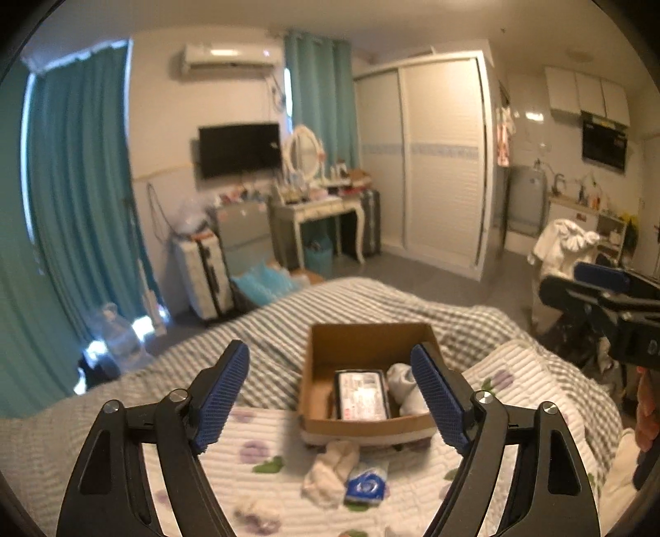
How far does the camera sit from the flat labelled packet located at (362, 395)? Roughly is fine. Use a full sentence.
In camera coordinates, the flat labelled packet located at (362, 395) has a depth of 36 centimeters.

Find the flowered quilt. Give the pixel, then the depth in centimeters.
(256, 459), 30 centimeters

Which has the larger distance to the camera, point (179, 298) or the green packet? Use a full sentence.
No green packet in view, so I can't say.

